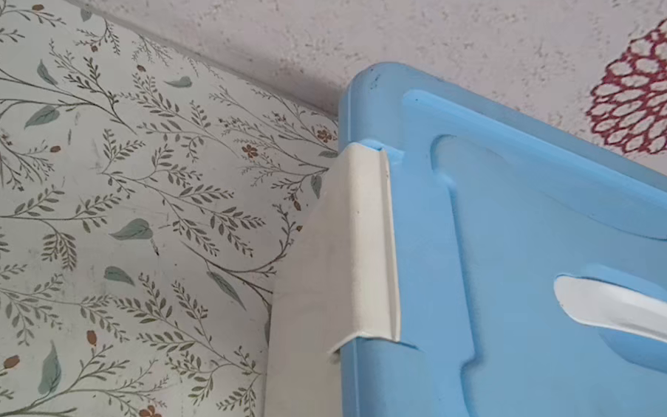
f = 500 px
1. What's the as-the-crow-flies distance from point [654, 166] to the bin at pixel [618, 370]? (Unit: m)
0.475
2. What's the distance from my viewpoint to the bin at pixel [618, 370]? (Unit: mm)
249
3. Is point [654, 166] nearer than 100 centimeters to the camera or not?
yes
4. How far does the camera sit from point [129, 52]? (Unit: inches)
18.3
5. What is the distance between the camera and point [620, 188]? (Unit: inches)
13.8
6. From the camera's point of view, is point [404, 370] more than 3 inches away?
yes
